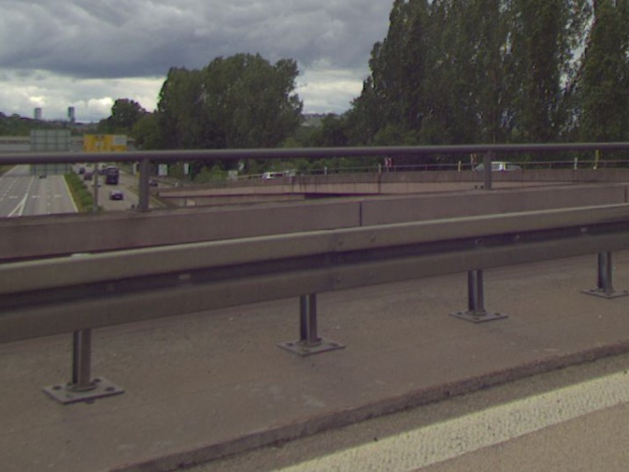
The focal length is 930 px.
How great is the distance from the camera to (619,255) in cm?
815

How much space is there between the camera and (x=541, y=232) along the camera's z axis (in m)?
5.85

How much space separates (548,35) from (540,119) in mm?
6133

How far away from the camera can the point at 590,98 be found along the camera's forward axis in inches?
2435

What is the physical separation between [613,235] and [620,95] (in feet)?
194

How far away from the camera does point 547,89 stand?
234ft

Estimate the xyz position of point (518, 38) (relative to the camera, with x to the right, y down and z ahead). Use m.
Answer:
(16.77, -15.50, 74.03)

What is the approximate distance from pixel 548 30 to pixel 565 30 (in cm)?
240

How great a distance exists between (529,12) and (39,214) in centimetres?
7362

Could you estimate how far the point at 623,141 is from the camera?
8174 millimetres

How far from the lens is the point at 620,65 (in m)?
62.4

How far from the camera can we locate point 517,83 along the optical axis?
75.9 meters

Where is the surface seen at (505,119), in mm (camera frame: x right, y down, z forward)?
(16230, -9554, 77367)

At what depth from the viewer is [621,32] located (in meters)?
60.9

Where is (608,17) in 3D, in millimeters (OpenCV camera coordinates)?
(20252, -14364, 61557)

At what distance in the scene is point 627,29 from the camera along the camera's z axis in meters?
61.7
